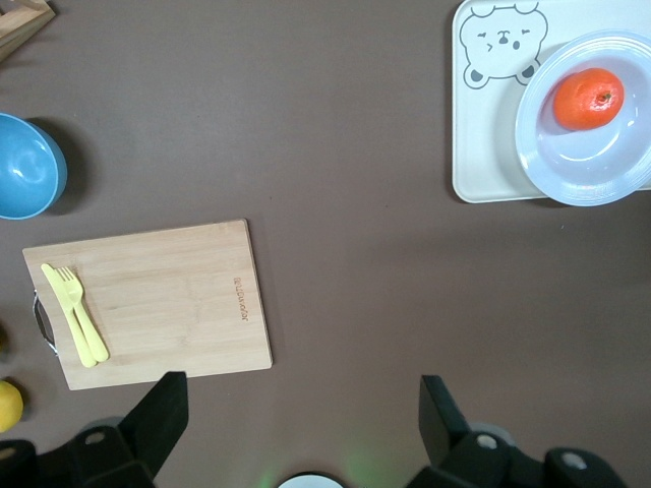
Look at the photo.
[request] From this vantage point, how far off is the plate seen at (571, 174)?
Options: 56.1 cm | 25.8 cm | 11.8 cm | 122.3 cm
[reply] 56.1 cm
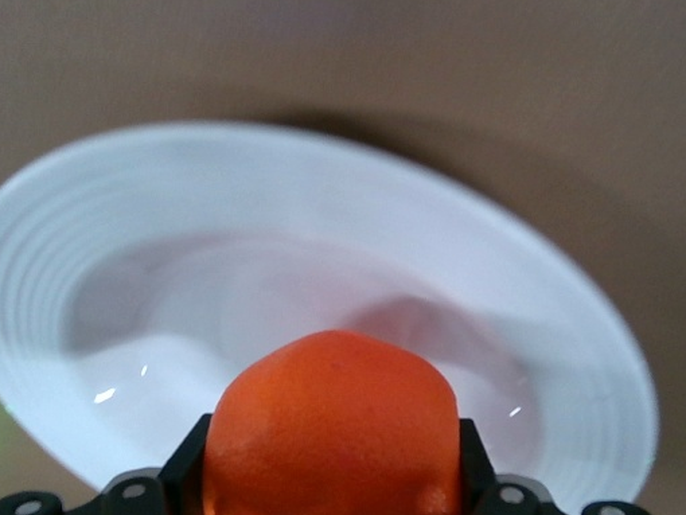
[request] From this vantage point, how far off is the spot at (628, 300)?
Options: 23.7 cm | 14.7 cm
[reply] 14.7 cm
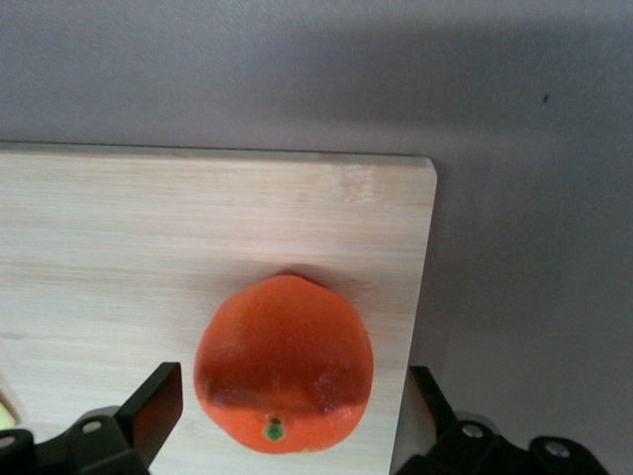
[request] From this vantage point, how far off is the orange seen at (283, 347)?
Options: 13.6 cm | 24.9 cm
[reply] 13.6 cm
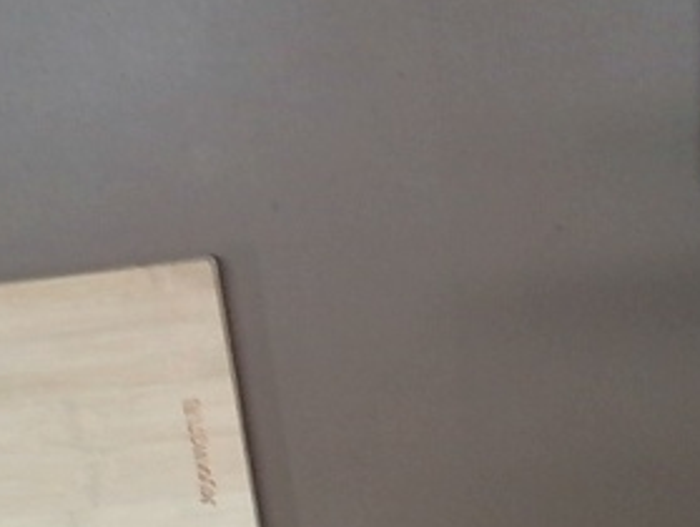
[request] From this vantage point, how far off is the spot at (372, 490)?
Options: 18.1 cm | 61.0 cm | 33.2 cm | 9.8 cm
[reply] 61.0 cm
